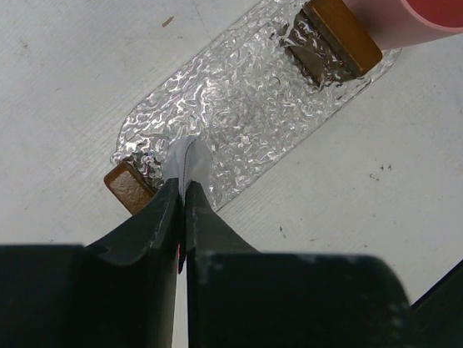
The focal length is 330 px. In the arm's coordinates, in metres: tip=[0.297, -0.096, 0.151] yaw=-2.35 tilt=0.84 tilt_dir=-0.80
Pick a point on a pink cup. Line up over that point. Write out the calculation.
Pink cup: pixel (405, 13)
Where the gripper would land: (186, 163)
Offset right in the picture ≈ 0.124 m
Offset up in the picture ≈ 0.095 m
Picture right, in the arm's axes = (cos(yaw), sin(yaw)) = (cos(-2.35), sin(-2.35)) = (-0.703, -0.711)
Picture up, in the arm's axes = (-sin(yaw), cos(yaw)) = (0.711, -0.703)
Move = offset right × picture right + offset up × picture up = 0.124 × (-0.703, -0.711) + 0.095 × (0.711, -0.703) = (-0.020, -0.155) m
Goal = tip + move = (0.297, -0.096) + (-0.020, -0.155) = (0.277, -0.251) m
Length of the move = √((-0.020)² + (-0.155)²) = 0.156 m
Lined up before moving (within 0.02 m)? 0.156 ≥ 0.02, so no
